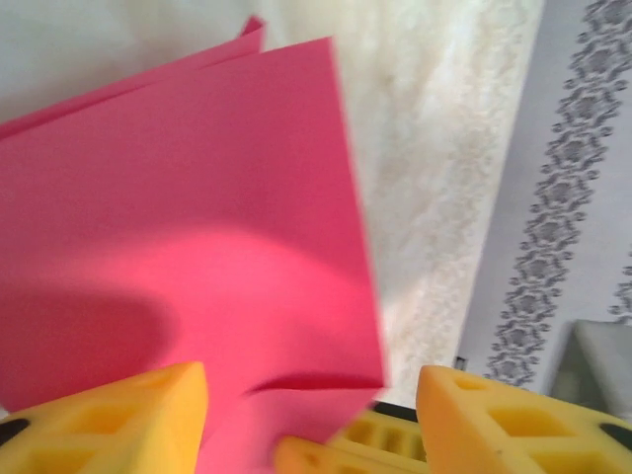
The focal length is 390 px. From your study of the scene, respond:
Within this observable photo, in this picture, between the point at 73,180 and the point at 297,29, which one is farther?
the point at 297,29

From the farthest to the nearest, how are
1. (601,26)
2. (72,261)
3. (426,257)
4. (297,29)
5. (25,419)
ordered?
(601,26)
(426,257)
(297,29)
(72,261)
(25,419)

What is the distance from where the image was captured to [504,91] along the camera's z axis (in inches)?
15.86

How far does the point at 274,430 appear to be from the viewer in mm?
132

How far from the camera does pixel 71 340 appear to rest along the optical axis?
9.0 centimetres

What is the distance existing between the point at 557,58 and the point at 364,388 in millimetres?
600

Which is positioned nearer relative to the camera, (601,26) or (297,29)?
(297,29)

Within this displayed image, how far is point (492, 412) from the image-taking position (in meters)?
0.069

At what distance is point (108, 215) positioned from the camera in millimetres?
88

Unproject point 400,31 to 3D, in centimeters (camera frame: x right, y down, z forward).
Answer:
(4.4, -10.2, 18.9)

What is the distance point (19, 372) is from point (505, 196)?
2.108 ft

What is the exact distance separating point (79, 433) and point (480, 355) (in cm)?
71.3

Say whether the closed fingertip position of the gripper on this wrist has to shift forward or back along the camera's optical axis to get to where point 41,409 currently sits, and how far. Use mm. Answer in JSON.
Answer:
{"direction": "back", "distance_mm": 27}

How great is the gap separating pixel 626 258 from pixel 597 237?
0.044m

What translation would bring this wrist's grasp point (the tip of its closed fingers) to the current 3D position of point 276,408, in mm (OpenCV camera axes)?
(-12, 23, 38)

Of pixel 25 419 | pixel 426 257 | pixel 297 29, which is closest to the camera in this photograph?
pixel 25 419

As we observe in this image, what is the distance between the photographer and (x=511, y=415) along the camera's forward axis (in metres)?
0.070

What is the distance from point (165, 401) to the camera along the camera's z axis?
0.231 feet

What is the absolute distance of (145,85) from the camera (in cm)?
9.0

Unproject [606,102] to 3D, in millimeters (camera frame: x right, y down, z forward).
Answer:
(401, -186, 518)

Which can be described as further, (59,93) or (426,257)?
(426,257)

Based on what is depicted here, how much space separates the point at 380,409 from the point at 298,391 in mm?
30

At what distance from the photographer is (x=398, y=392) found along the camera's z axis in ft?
1.191

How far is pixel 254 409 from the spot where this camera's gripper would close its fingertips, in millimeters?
48

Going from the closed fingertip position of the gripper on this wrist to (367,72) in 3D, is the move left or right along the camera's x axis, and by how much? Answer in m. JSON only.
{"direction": "right", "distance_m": 0.025}

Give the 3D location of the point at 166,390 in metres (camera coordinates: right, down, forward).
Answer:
(-0.028, 0.029, 0.074)

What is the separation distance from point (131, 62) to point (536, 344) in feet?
2.294
